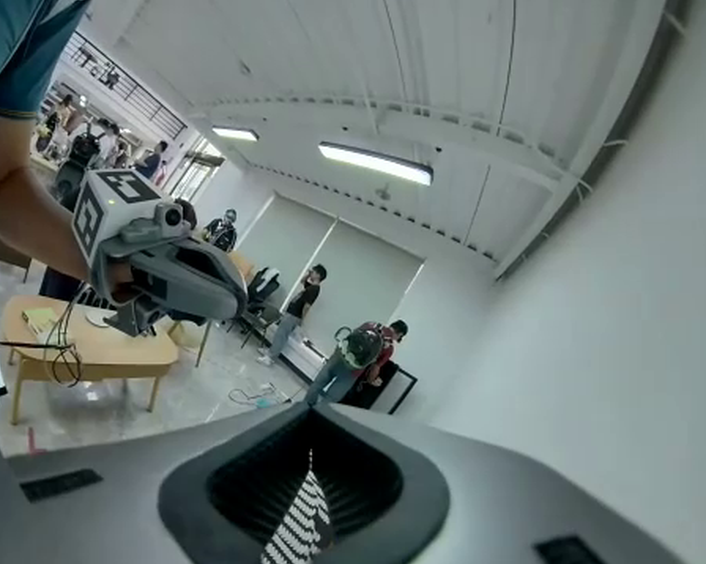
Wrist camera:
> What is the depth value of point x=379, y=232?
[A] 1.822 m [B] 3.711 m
[B] 3.711 m
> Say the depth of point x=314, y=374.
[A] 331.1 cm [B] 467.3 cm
[A] 331.1 cm
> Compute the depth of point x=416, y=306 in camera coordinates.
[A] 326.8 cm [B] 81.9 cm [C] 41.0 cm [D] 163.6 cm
[A] 326.8 cm
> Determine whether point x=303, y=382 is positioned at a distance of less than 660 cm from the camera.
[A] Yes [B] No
[A] Yes
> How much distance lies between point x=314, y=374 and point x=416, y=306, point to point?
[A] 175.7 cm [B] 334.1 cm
[A] 175.7 cm
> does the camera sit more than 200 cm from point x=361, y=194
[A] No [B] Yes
[B] Yes
